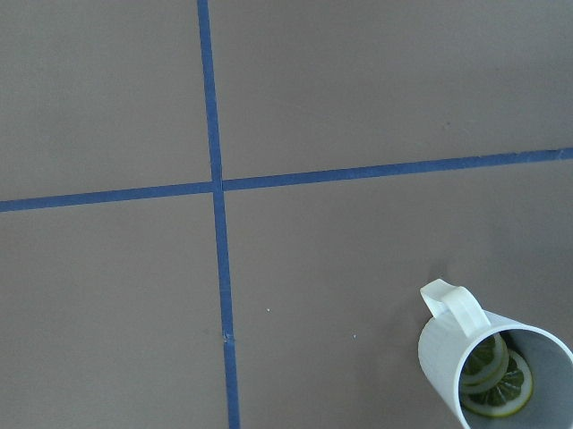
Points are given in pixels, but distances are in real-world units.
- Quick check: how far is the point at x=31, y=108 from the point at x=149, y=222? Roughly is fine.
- approx. 154 millimetres
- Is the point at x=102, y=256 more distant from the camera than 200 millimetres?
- yes
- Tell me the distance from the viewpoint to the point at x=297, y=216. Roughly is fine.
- approx. 365 millimetres
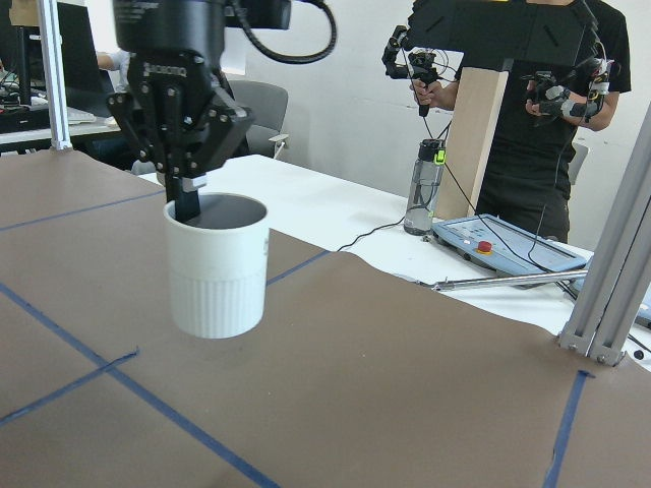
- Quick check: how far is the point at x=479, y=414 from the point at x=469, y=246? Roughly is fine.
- approx. 626 millimetres
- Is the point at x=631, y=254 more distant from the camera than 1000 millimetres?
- no
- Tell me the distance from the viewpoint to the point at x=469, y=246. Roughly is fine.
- approx. 1053 millimetres
